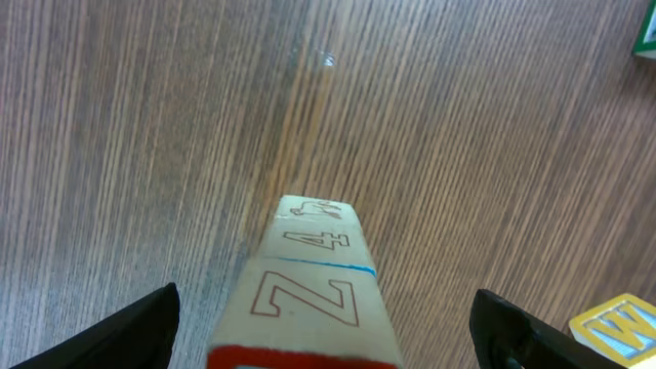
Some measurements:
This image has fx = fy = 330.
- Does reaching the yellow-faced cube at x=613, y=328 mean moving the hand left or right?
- right
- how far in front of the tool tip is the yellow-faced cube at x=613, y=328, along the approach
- around 3.0 cm
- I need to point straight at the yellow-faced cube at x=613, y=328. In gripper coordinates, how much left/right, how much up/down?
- right 12.1 cm, then down 4.1 cm
